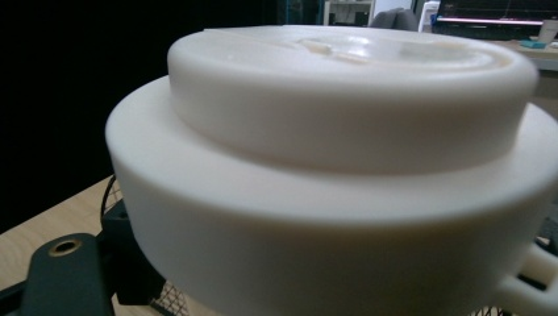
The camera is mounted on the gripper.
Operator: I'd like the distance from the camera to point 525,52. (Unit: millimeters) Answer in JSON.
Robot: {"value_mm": 1182}
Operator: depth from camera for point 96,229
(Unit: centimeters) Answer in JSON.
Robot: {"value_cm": 42.6}
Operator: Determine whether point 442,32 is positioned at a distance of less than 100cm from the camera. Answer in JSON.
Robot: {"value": false}
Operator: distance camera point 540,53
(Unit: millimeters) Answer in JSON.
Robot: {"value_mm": 1164}
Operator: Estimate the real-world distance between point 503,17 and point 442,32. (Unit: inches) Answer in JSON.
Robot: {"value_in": 10.9}
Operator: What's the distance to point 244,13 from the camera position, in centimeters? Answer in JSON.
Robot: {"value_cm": 129.0}
